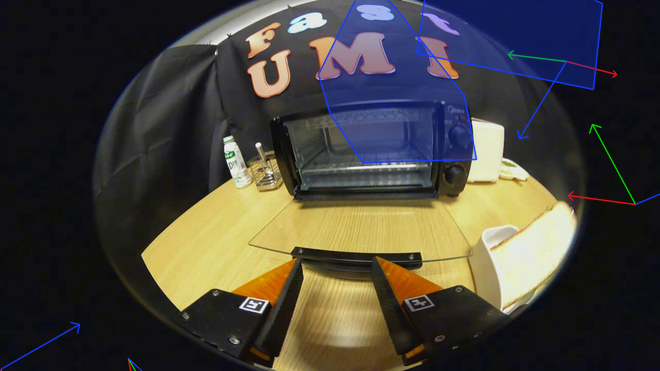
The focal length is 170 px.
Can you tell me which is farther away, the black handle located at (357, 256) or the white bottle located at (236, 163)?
the white bottle
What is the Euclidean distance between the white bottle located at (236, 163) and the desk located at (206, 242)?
around 28.4cm
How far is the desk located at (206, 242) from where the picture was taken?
around 26.1cm
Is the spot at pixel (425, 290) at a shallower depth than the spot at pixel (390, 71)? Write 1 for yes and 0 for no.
1
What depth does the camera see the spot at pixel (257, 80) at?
around 62.2cm
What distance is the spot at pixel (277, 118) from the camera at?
around 24.2cm
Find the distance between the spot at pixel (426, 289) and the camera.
around 7.8cm
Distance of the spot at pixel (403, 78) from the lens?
around 49.0cm
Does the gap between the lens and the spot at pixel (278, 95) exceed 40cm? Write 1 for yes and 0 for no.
1
